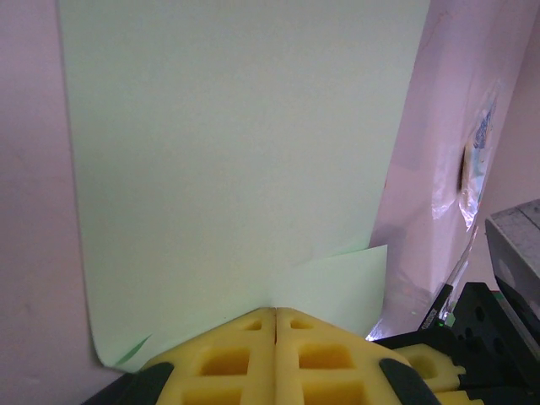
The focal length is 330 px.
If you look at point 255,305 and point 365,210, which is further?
point 365,210

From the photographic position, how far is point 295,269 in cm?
9.8

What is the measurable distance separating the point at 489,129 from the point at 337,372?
1.238ft

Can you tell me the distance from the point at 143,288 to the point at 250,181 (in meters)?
0.030

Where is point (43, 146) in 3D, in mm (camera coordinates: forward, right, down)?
(42, -29, -7)

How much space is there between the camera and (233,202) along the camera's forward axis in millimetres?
70

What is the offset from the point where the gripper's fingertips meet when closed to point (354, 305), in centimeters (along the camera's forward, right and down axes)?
(5.1, 3.5, 1.0)

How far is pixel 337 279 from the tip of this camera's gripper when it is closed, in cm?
3.7

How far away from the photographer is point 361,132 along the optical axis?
105 millimetres

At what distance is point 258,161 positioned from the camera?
0.072 metres

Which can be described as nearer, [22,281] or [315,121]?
[22,281]

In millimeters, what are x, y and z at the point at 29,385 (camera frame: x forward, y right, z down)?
(48, -35, 27)

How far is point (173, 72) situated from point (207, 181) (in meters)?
0.020

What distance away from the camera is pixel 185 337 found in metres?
0.072

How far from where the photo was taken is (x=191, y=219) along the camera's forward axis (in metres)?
0.063

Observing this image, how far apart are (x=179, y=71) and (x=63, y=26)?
16 mm

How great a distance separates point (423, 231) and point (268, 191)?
196 mm

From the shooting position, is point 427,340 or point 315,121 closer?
point 315,121

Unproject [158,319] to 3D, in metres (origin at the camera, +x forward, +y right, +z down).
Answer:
(0.063, -0.021, 0.022)

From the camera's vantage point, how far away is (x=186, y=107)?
55 mm

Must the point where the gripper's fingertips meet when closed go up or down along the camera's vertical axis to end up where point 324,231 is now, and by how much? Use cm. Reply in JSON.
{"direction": "up", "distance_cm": 2.6}

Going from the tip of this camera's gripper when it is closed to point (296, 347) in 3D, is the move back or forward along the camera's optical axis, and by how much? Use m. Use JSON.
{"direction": "back", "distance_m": 0.024}

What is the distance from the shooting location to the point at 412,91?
5.56 inches

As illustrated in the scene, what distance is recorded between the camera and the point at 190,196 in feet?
0.199

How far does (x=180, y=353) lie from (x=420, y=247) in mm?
222

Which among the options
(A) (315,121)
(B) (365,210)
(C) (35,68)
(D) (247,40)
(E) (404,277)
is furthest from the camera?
(E) (404,277)

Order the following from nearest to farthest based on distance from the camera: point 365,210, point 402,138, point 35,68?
1. point 35,68
2. point 365,210
3. point 402,138
